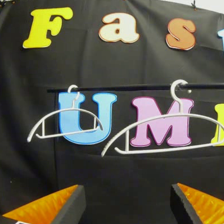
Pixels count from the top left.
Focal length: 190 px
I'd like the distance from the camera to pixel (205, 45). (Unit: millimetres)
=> 988 millimetres.
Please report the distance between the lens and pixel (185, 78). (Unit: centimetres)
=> 99.8 centimetres.
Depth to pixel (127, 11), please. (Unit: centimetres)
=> 98.4 centimetres.
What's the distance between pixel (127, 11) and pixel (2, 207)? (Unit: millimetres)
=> 1708 millimetres.
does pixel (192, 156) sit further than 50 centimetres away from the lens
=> Yep.
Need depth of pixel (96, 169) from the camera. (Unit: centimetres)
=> 98.9 centimetres.
